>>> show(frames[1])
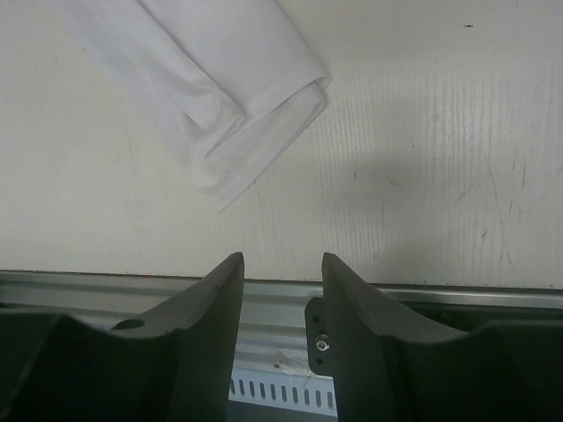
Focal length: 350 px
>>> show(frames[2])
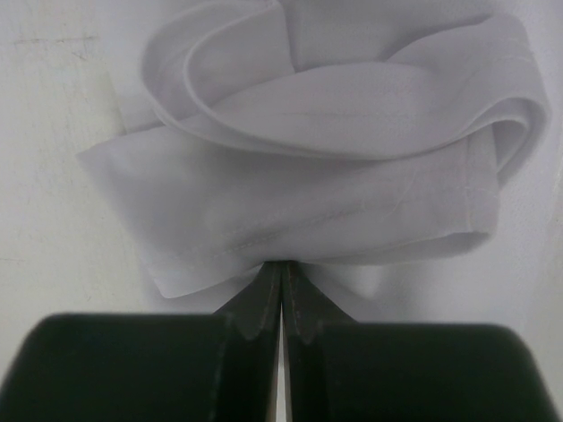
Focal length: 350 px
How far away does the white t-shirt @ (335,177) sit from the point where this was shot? Approx. 0.138 metres.
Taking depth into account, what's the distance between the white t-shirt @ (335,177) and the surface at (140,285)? Approx. 0.122 metres.
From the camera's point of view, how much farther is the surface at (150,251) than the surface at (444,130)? Approx. 0.041 metres.
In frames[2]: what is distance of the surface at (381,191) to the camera Approx. 0.136 metres.
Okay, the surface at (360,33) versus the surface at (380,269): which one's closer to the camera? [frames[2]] The surface at (360,33).
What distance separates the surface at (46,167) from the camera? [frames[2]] Approx. 0.177 metres.
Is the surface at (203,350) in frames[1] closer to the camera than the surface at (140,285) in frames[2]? Yes.
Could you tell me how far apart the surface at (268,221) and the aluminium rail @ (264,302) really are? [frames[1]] Approx. 0.075 metres.
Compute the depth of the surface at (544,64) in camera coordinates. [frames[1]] Approx. 0.216 metres.
